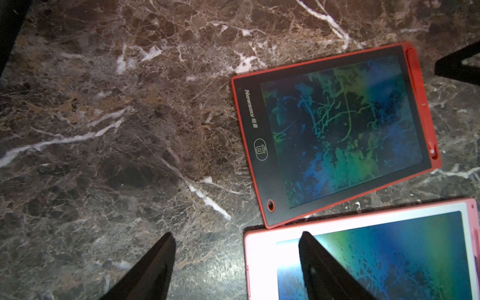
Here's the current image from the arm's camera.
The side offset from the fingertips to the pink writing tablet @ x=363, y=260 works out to 0.132 m to the right.
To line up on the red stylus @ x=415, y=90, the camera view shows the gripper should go up.
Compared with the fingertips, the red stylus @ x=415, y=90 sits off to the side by 0.210 m to the right.
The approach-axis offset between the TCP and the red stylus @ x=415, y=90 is 0.140 m.
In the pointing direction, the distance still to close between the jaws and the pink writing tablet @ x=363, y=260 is 0.043 m.
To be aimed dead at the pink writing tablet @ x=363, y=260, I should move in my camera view down.
